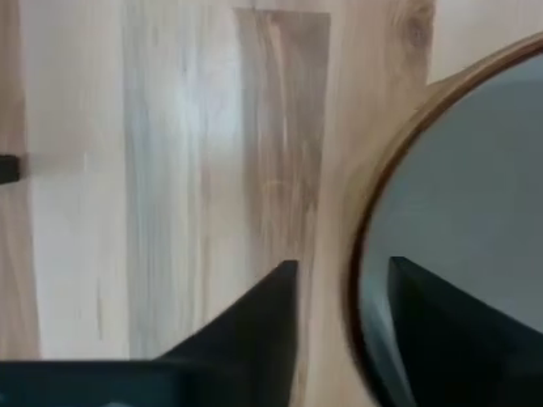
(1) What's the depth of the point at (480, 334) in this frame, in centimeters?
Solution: 6.3 centimetres
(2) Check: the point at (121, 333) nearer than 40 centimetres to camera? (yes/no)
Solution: Yes
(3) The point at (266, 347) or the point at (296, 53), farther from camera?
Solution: The point at (296, 53)
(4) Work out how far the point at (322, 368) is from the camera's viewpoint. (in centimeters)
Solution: 20.9 centimetres
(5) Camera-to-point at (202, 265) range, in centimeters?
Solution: 20.4 centimetres
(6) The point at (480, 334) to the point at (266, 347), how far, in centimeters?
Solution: 3.3 centimetres
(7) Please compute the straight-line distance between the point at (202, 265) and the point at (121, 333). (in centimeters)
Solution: 5.4 centimetres
